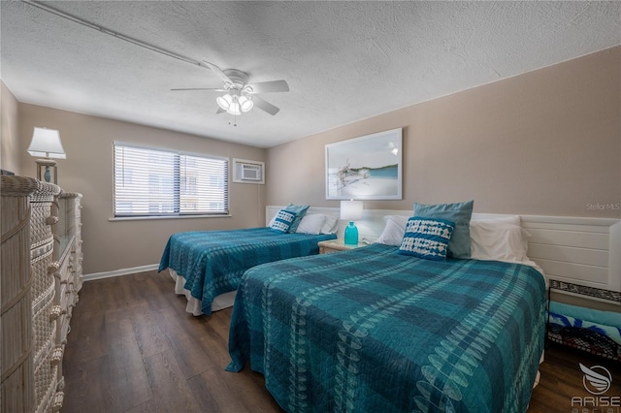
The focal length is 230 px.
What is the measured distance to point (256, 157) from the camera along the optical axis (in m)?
5.02

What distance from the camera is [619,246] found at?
1695 mm

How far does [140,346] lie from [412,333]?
208 centimetres

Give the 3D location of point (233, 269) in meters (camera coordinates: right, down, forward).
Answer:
(-0.81, 0.66, 2.43)

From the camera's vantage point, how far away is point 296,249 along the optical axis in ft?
9.64

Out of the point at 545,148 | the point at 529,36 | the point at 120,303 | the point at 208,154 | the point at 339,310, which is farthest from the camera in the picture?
the point at 208,154

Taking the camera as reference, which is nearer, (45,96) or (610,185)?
(610,185)

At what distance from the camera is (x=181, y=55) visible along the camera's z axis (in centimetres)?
186

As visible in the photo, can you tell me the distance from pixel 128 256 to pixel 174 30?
3.30 metres

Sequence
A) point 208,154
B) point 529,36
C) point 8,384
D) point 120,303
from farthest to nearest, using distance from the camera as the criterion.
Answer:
1. point 208,154
2. point 120,303
3. point 529,36
4. point 8,384

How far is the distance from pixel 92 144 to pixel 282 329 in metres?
3.82

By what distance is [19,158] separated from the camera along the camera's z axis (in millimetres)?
2719

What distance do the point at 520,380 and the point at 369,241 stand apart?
7.08 ft

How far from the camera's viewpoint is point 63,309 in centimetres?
152

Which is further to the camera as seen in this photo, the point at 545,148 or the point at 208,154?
the point at 208,154

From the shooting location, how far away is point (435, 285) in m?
1.30

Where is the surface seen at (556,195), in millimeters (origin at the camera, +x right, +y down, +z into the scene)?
(2074, -94, 1948)

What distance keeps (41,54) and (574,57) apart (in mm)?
4293

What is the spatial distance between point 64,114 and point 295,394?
4.22 meters

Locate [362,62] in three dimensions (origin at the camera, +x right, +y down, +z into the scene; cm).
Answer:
(44, -123, 197)

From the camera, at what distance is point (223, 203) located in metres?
4.62

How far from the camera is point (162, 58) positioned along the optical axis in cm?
191

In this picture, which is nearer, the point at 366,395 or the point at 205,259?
the point at 366,395
